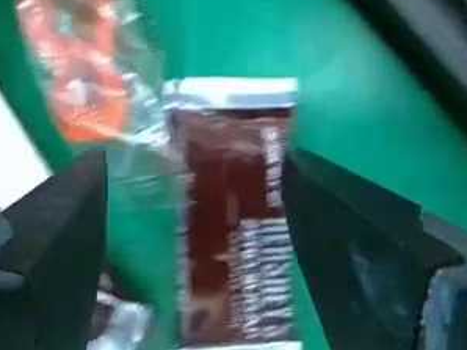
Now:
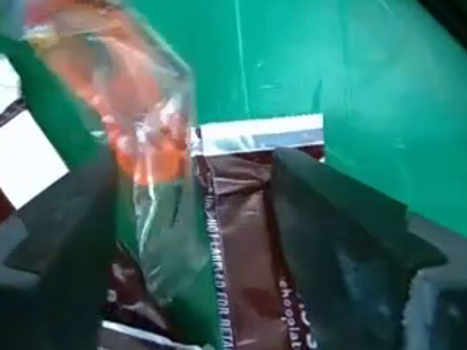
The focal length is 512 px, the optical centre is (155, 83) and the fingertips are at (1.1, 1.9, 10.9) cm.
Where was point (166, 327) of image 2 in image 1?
[110, 285]
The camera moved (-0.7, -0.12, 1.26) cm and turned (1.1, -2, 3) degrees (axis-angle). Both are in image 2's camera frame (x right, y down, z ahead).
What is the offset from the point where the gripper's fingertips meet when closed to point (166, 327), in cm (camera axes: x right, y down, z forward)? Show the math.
Match in image 1: (110, 285)
Lens distortion: small
Without the rotation = (110, 285) rotated by (-1.1, 2, -3) degrees = (139, 298)
Shift in y = 298 − 327 = -29 px
Pixels from centre = 298 − 83 = 215 px
Depth = (focal length × move down − pixels from centre × move ahead) / shift = (512 × (-0.12) − 215 × 1.26) / (-29) = (-61.44 − 270.9) / (-29) = -332.34 / (-29) = 11.5 cm
Right of the camera = (x − centre x) × depth / focal length = (166 − 155) × 11.5 / 512 = 0.2 cm
Down from the camera = (y − centre y) × depth / focal length = (327 − 83) × 11.5 / 512 = 5.5 cm
From the fingertips = (right, down, depth) − fingertips = (0.2, 5.5, 11.5) − (1.1, 1.9, 10.9) = (-0.9, 3.6, 0.6) cm
If I closed now, would that point be between the fingertips? no
